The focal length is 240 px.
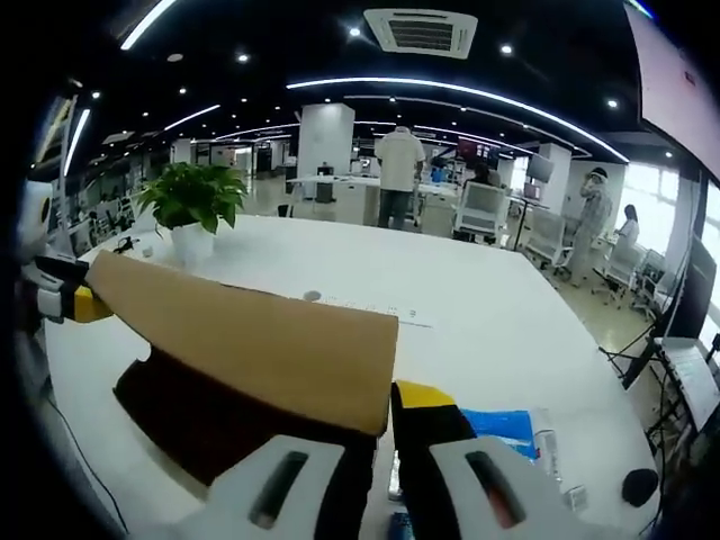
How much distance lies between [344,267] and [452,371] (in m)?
0.398

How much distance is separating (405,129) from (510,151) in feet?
16.582

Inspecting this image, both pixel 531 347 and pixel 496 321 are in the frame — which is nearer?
pixel 531 347

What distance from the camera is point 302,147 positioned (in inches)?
189.66

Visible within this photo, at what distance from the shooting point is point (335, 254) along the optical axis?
2.312 feet

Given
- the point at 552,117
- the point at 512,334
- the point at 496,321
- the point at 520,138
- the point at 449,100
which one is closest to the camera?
the point at 512,334

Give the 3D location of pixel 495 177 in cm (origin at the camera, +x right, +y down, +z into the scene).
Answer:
(135.0, -112.4, 233.0)

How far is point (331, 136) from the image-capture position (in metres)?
4.752

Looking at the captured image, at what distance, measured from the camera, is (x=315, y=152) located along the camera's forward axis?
4881 millimetres

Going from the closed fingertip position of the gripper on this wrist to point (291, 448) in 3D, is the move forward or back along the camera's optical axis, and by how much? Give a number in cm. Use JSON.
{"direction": "back", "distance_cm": 7.7}

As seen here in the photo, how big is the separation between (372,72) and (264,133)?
392.2cm

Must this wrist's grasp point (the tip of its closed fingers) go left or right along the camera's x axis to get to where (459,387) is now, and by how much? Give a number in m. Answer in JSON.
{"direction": "right", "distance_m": 0.109}

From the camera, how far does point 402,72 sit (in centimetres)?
272.1

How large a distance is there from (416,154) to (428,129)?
13.581 ft

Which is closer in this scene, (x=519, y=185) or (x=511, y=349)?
(x=511, y=349)

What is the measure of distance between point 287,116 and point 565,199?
7.588m

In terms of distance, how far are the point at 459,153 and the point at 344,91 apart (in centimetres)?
311.4

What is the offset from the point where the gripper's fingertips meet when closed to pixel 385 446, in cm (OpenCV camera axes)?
(-0.3, 14.3, 9.6)

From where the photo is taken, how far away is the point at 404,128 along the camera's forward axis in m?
2.216

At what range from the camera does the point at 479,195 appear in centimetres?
218.1

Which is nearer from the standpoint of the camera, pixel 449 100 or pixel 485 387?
pixel 485 387

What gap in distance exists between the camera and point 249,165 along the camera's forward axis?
5358 millimetres

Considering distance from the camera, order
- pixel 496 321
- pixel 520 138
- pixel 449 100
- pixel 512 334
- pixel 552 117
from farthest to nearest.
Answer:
1. pixel 520 138
2. pixel 449 100
3. pixel 552 117
4. pixel 496 321
5. pixel 512 334

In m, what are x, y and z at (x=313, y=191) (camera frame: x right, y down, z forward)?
(-1.347, -1.736, 4.626)

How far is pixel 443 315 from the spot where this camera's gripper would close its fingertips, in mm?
369

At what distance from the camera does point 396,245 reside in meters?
0.820

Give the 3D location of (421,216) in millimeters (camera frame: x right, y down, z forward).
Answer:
(559, -752, 2969)
